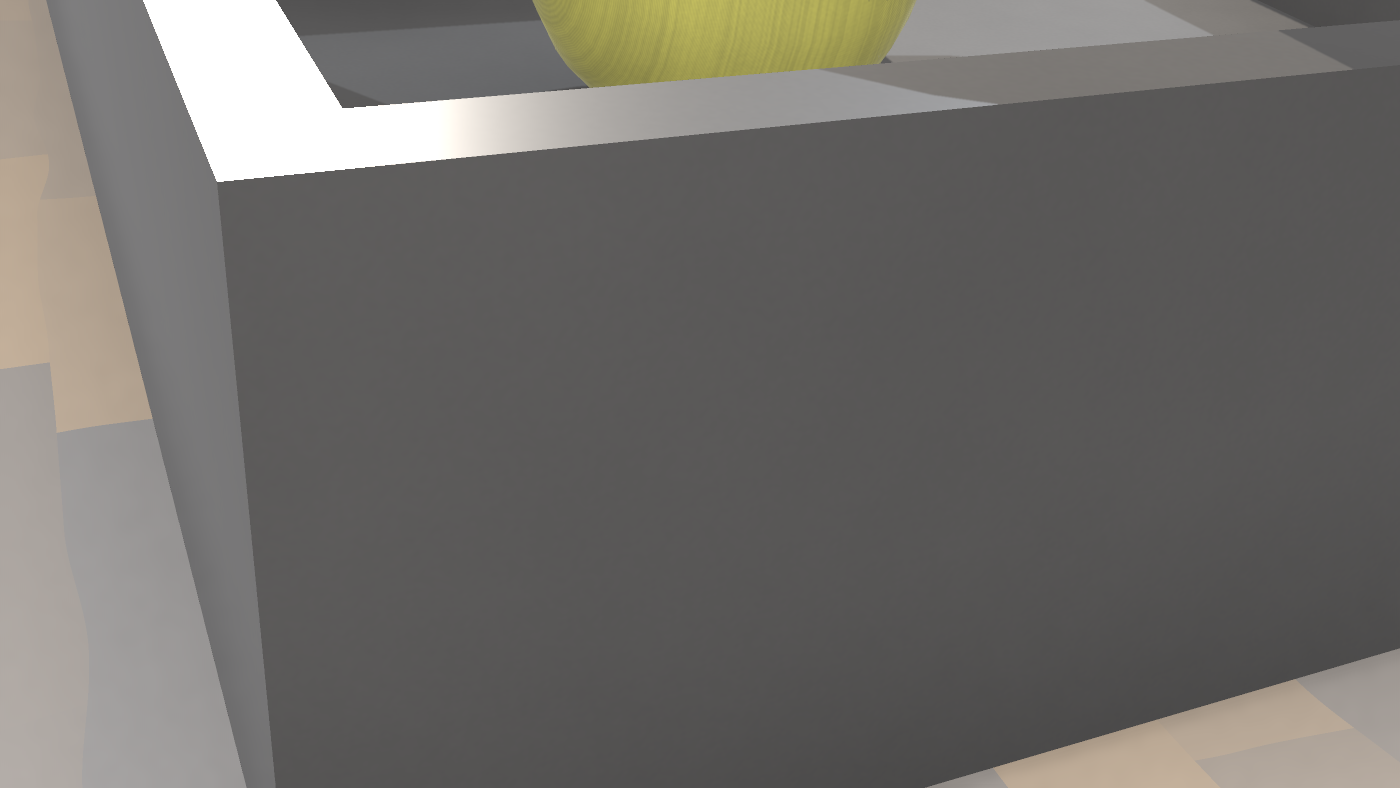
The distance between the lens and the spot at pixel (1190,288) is 0.136m.
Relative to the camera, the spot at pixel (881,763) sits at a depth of 0.153m.
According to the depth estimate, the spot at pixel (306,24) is 0.331m from the camera.
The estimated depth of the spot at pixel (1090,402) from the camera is 0.138m.
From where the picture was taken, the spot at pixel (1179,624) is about 0.162m away.
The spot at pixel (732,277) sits 0.115m from the camera.
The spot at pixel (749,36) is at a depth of 0.253m.
